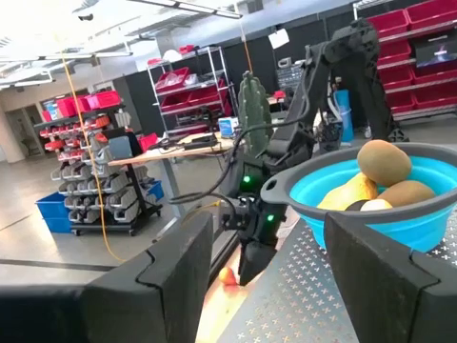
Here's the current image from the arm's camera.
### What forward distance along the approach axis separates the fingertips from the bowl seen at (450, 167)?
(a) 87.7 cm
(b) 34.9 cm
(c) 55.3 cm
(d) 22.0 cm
d

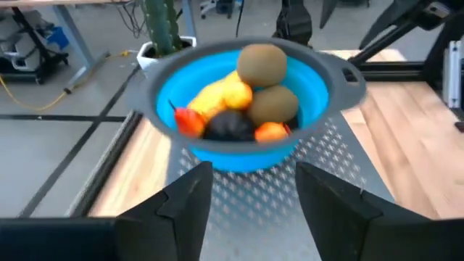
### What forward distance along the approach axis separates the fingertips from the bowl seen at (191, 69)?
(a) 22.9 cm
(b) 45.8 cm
a

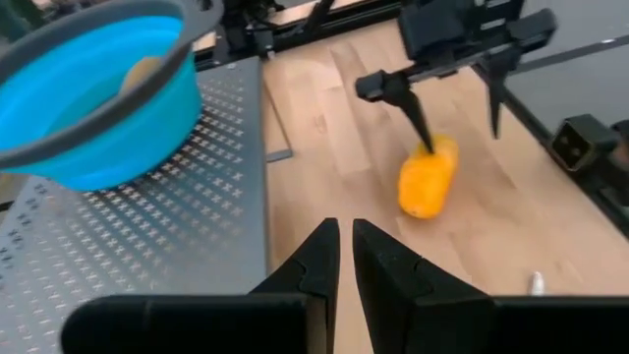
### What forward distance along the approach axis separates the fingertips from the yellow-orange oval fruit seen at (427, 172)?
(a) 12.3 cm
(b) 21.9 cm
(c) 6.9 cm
b

